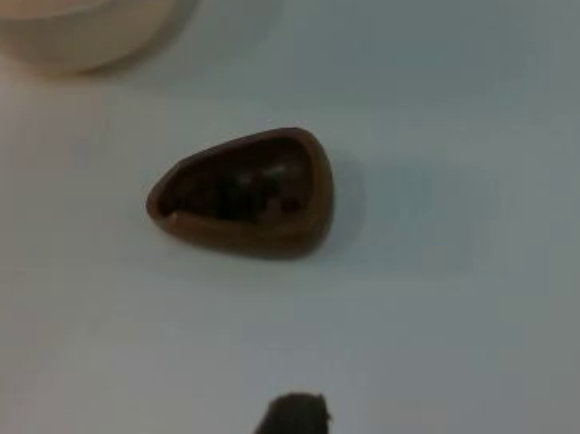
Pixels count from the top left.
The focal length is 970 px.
**the depth at the cup located at (243,193)? Tell me briefly.**
The cup located at (243,193) is at a depth of 50.1 cm.

**the depth at the point at (80,342)? Tell me briefly.**
The point at (80,342) is at a depth of 47.4 cm.

**the depth at the point at (253,90)? Tell me briefly.**
The point at (253,90) is at a depth of 56.9 cm.

**the depth at the point at (248,66)? Tell me briefly.**
The point at (248,66) is at a depth of 58.3 cm.

**the depth at the point at (553,238)? Tell me briefly.**
The point at (553,238) is at a depth of 47.1 cm.

